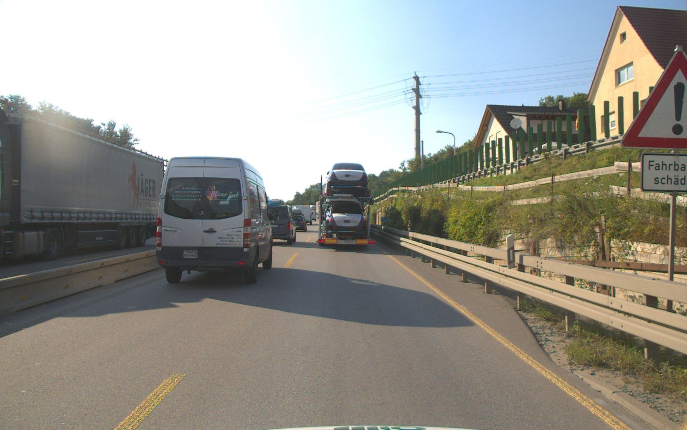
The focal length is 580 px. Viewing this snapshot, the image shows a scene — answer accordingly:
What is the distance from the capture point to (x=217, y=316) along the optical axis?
8.69m

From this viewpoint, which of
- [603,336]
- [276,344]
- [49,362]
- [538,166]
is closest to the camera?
[49,362]

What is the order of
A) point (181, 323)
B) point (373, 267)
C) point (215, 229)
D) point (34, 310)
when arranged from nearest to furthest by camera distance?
point (181, 323) < point (34, 310) < point (215, 229) < point (373, 267)

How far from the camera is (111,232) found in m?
22.6

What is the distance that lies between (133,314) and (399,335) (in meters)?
4.21

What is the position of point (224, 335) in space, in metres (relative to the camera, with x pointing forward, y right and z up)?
(7.36, -1.59, -1.50)

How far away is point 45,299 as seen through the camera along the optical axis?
31.2ft

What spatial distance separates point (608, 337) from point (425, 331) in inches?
91.9

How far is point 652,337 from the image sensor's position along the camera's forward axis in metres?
5.56

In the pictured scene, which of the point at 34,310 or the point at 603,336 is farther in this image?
the point at 34,310

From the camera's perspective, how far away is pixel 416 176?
3898 centimetres

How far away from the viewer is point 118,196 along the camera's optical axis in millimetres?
23024

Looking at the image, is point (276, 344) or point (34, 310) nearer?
point (276, 344)

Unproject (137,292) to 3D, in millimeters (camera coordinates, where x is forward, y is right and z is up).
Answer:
(11242, -4111, -1509)

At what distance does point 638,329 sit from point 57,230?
17164mm

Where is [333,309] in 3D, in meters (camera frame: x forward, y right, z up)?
(9.51, -0.26, -1.54)

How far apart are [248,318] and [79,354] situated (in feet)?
9.01

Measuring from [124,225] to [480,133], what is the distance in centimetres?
4578

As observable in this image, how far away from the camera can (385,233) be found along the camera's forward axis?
29.8 m

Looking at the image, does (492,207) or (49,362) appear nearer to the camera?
(49,362)

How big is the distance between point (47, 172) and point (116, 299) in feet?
29.0

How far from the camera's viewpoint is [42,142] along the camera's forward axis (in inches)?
668

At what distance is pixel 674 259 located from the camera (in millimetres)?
8844
